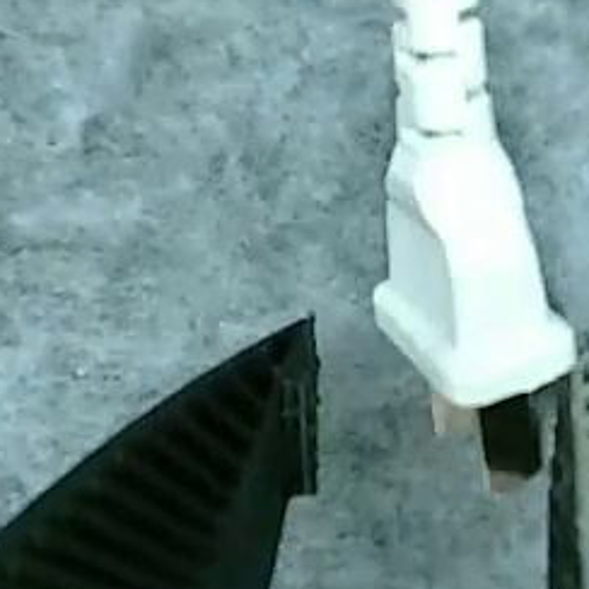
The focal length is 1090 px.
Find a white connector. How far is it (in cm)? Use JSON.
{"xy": [462, 307], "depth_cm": 11.4}
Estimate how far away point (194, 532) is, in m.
0.097
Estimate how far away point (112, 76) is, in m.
0.130
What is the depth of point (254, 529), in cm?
10.5
